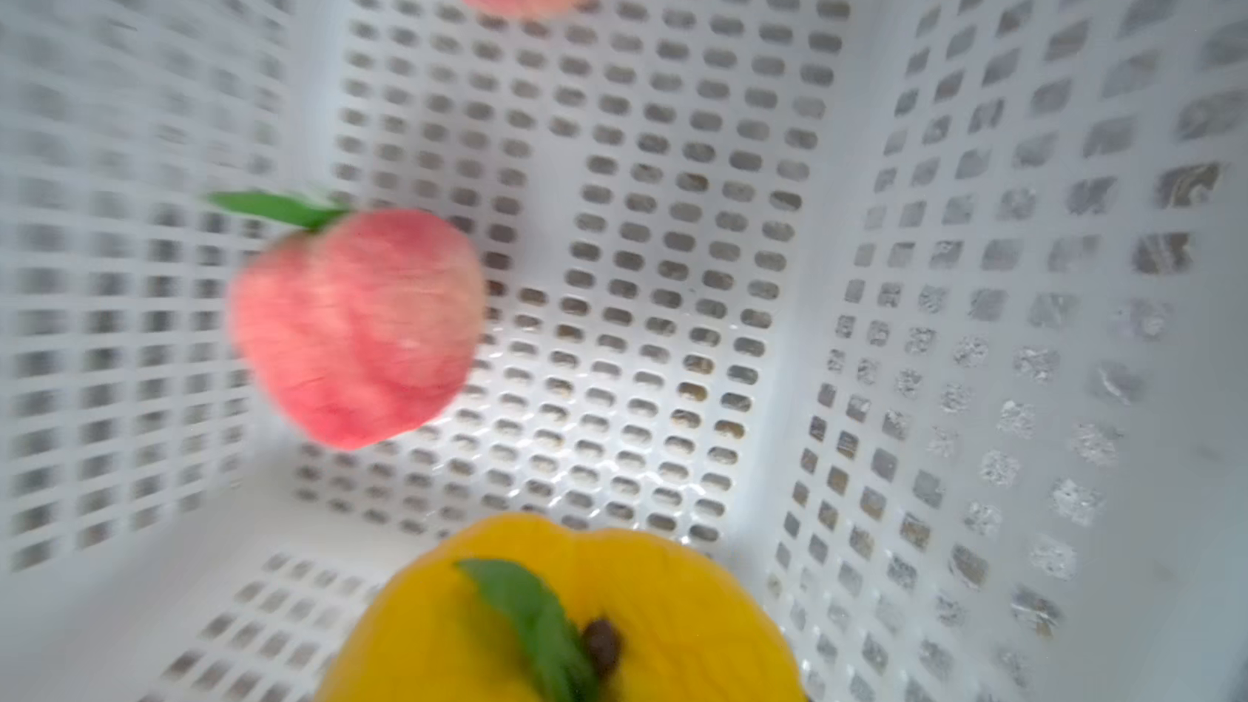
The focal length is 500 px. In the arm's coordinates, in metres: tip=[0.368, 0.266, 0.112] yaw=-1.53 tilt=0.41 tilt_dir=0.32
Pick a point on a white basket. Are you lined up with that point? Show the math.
White basket: at (1028, 305)
Spot straight below the gripper: (597, 475)
Offset right in the image: about 0.097 m
Offset up in the image: about 0.060 m
Image right, in the arm's axes = (cos(yaw), sin(yaw)) = (cos(-1.53), sin(-1.53)) = (0.041, -0.999)
Image up, in the arm's axes = (-sin(yaw), cos(yaw)) = (0.999, 0.041)
Move = offset right * image right + offset up * image up = 0.097 * (0.041, -0.999) + 0.060 * (0.999, 0.041) = (0.064, -0.094) m
New position = tip + move = (0.368, 0.266) + (0.064, -0.094) = (0.432, 0.172) m
Length of the move = sqrt(0.064^2 + (-0.094)^2) = 0.114 m
Lined up (within 0.02 m)? 0.114 >= 0.02, so no
